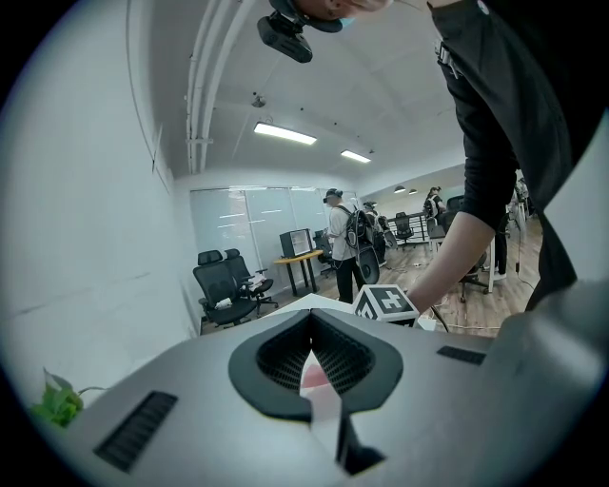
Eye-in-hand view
- distance from camera to pixel <182, 236>? A rough figure will do.
- 2.0 m
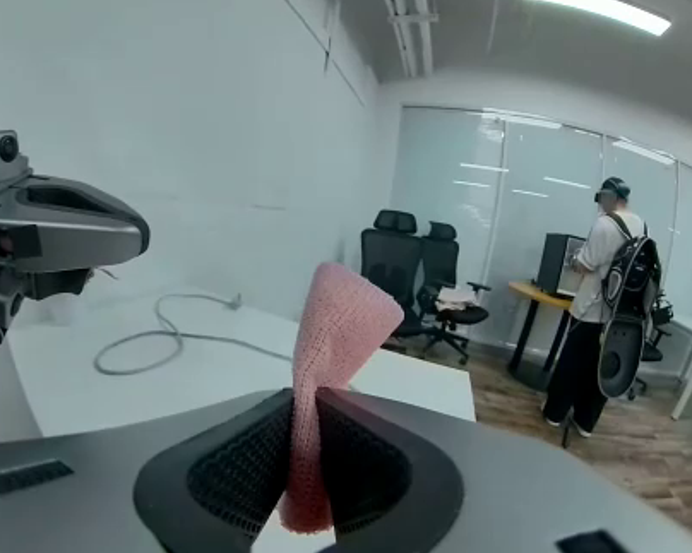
- distance from camera to pixel <393, 273>? A rough figure will do.
- 2.1 m
